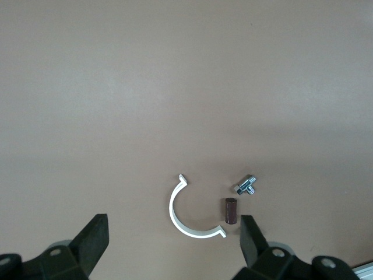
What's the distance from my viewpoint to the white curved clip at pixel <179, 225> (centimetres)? 59.0 cm
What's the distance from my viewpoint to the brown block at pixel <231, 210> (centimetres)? 57.4 cm
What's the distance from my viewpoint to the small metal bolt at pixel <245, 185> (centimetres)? 57.0 cm
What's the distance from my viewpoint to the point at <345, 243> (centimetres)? 60.6 cm
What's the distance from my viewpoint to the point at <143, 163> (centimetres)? 58.3 cm
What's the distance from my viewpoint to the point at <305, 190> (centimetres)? 58.6 cm
